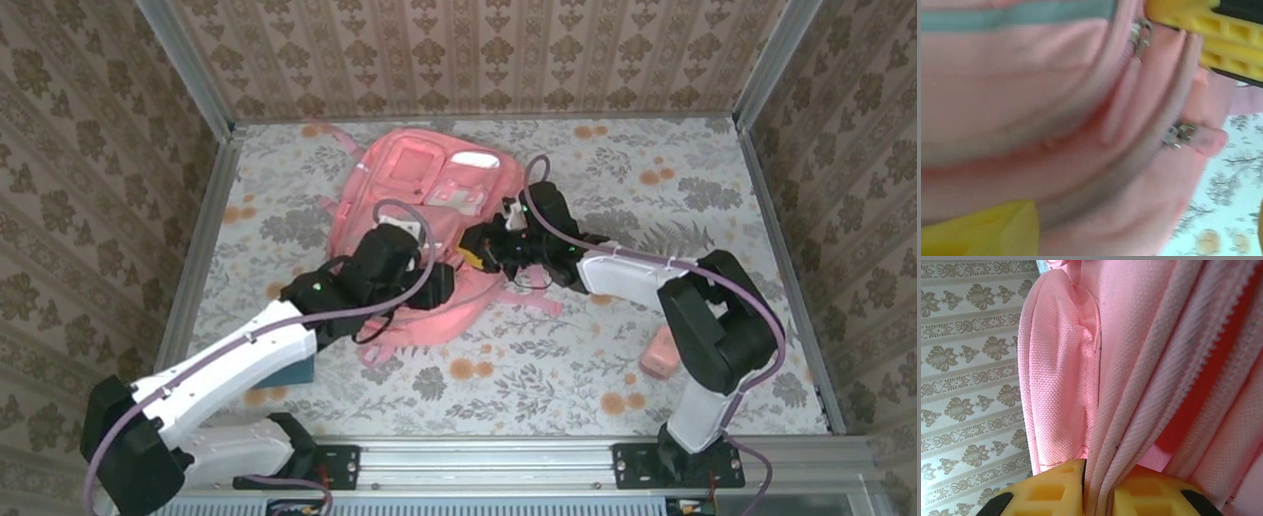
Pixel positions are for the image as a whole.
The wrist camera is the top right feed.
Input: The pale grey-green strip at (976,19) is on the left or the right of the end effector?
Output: left
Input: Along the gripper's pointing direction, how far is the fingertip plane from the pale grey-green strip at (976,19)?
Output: 7.4 centimeters
